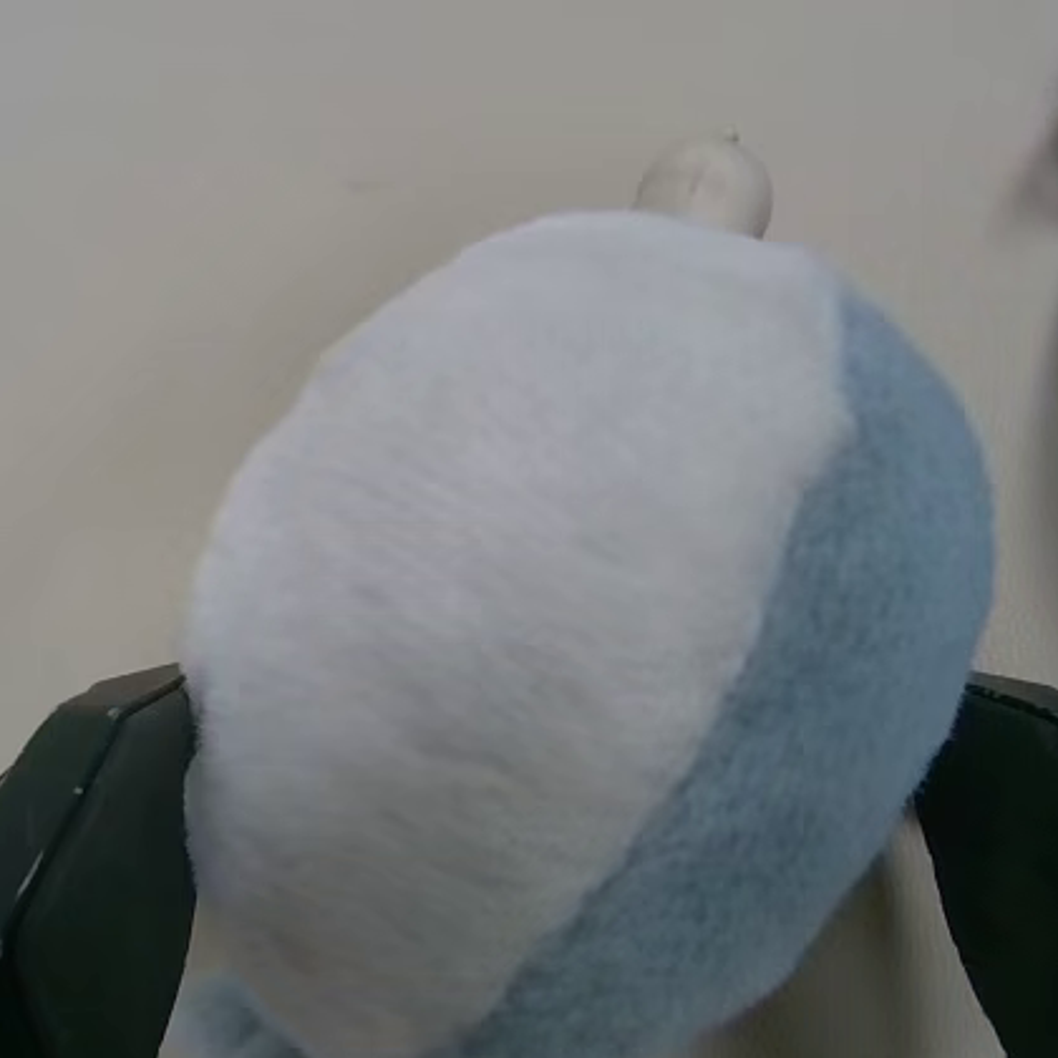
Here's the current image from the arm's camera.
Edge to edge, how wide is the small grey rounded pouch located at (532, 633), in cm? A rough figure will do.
About 7 centimetres
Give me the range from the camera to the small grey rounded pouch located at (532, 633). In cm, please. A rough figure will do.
About 7 centimetres
